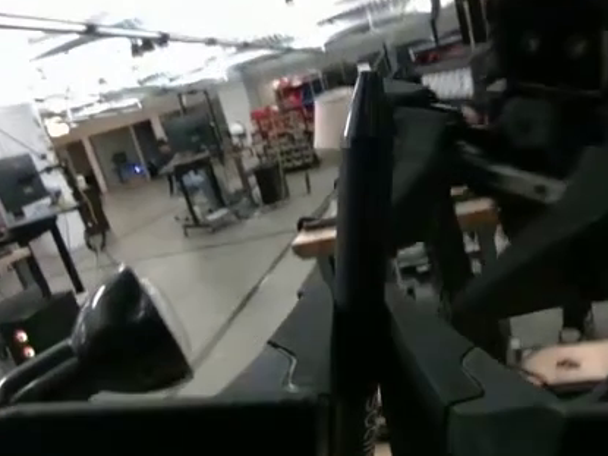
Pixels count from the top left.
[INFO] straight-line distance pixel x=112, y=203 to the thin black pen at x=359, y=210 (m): 6.29
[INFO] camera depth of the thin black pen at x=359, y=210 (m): 0.09
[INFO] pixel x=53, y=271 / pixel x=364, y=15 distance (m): 4.27
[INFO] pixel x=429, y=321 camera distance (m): 0.08
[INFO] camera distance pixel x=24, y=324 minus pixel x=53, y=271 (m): -1.26
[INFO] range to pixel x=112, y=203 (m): 5.91
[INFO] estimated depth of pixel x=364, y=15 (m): 5.46
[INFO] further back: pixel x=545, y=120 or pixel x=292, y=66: pixel x=292, y=66
